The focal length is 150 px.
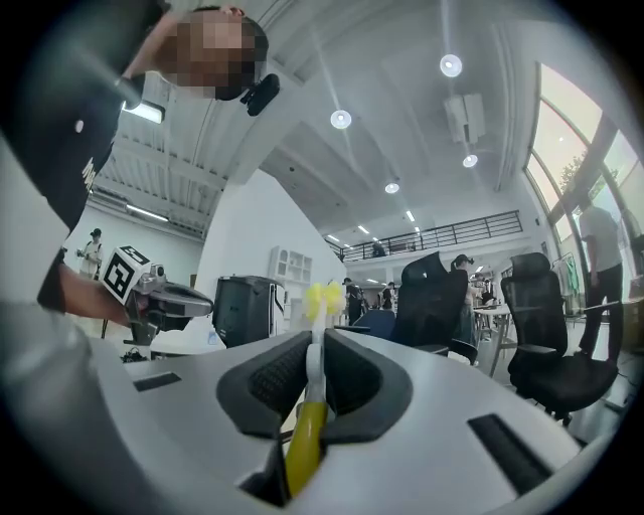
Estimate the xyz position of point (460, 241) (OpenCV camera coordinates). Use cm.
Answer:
(478.7, -50.0, 412.7)

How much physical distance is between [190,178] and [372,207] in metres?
6.78

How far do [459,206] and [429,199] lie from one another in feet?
3.90

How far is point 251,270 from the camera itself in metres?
2.73

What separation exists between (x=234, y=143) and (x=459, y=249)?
6.13m

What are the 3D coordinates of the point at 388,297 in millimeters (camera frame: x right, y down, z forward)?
(2030, 1205, 4211)

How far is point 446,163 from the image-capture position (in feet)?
12.52

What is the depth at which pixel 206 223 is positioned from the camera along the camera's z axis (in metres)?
3.34

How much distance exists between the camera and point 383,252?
6123 mm

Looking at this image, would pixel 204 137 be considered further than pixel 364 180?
No

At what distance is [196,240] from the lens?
12.994 ft

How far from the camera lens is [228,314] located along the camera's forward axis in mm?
1405

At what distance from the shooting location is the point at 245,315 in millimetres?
1345

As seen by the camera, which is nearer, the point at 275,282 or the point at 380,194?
the point at 275,282

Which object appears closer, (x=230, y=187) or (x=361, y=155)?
(x=230, y=187)

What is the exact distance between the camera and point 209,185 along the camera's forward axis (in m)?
2.00

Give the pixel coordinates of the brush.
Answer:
(304,438)

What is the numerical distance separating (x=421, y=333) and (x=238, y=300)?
1.56 metres
